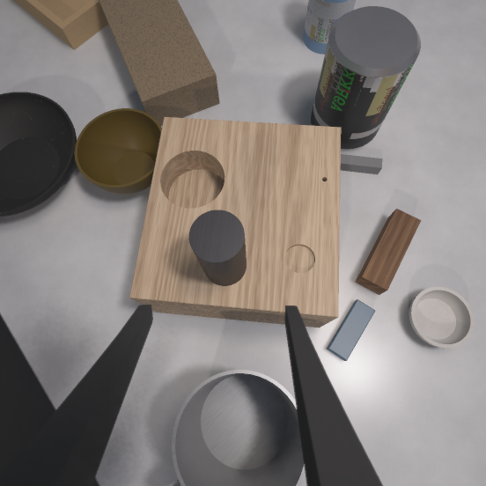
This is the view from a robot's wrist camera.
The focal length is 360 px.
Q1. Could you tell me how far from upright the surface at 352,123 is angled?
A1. About 0°

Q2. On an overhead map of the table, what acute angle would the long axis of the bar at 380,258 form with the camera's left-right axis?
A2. About 59°

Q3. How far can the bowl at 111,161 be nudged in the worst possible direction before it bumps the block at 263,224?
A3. About 0.005m

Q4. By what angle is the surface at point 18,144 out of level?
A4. About 1°

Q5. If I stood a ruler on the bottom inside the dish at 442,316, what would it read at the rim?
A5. About 0.014m

